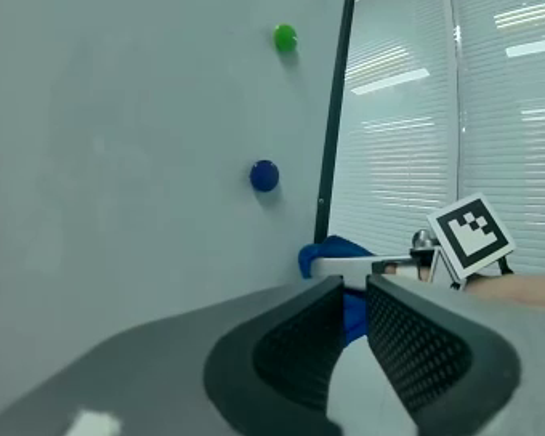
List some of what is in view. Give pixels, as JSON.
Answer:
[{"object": "cloth", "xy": [355, 319]}]

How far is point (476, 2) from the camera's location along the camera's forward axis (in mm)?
396

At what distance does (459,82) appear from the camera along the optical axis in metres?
0.519

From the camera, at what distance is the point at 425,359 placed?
0.218 feet

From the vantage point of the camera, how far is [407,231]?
2.428ft

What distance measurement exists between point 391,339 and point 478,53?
0.867 metres

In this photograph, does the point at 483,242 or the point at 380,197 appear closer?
the point at 483,242

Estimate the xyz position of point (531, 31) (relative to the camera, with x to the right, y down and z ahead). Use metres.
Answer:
(0.715, -0.507, 0.286)

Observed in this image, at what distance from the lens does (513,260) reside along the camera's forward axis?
45.9cm

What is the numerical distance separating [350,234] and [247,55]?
876mm

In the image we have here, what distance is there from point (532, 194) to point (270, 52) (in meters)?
0.710

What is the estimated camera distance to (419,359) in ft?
0.228

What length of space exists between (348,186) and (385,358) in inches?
37.09

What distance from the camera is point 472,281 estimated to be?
0.564ft

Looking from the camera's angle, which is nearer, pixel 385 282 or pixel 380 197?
pixel 385 282

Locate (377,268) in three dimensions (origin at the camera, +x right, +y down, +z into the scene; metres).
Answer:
(0.096, 0.052, 0.220)

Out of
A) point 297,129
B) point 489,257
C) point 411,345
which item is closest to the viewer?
point 411,345

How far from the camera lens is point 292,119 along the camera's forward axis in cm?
25.2
